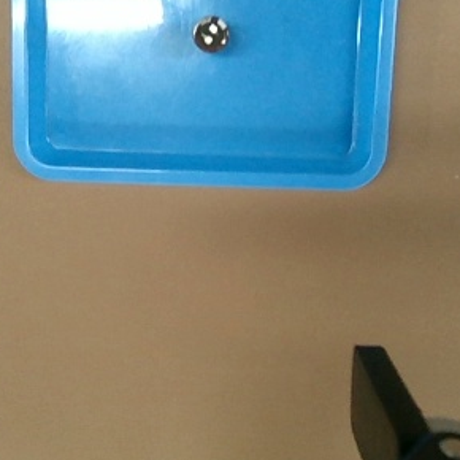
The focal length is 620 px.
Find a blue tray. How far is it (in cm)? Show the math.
Position in the image: (108, 80)
Edges: (12, 24), (395, 38)
Size in pixels = sqrt((395 - 12)**2 + (38 - 24)**2) = 383 px
Physical size ~ 33.6 cm
Distance from the camera = focal length * physical size / size in pixels = 620 * 33.6 / 383 = 54.4 cm
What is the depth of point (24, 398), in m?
0.613
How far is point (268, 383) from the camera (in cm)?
61.1
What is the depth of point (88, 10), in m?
0.556
